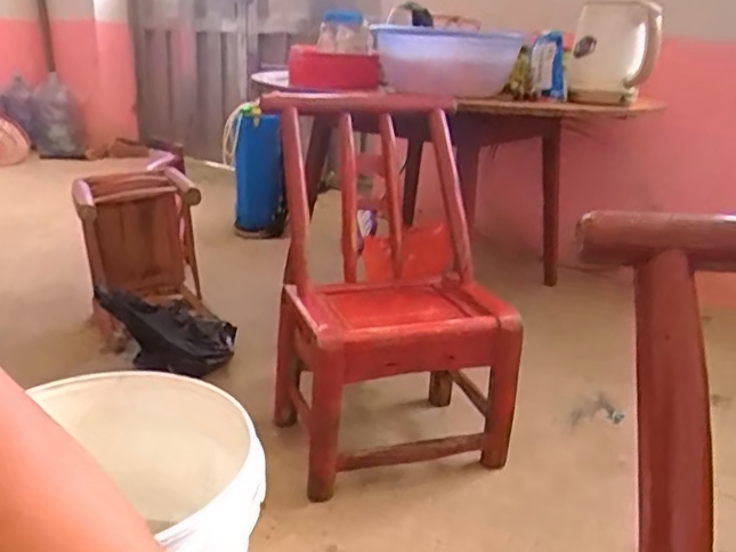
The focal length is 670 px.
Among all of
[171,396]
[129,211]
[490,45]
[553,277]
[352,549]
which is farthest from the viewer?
[553,277]

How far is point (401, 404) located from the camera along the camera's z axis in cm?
145.3

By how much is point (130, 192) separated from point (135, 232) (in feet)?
0.799

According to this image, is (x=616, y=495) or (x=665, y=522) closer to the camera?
(x=665, y=522)

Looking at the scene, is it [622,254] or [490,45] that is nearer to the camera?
[622,254]

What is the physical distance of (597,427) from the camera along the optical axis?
4.640ft

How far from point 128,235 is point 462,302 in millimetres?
1075

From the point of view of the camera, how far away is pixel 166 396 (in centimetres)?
77.6

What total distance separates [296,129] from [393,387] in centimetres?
59.8

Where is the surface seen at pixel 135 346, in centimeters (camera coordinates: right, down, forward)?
(-56.1, 16.9, 160.6)

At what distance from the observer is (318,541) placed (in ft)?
3.466

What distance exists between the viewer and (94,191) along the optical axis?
166.3cm

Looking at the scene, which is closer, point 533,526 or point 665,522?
point 665,522

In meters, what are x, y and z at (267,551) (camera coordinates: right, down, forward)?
(-0.151, 0.415, 1.007)

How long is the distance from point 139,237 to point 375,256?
693mm

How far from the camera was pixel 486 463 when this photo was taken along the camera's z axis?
1264 mm

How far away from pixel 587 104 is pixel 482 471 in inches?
35.19

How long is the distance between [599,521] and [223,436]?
2.239 feet

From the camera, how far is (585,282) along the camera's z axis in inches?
87.62

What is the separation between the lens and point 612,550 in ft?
3.438

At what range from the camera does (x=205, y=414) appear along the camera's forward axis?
30.06 inches

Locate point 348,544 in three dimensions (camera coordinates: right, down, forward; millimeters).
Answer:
(-31, 423, 1054)

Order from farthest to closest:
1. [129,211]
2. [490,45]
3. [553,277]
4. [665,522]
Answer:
[553,277] > [129,211] > [490,45] > [665,522]
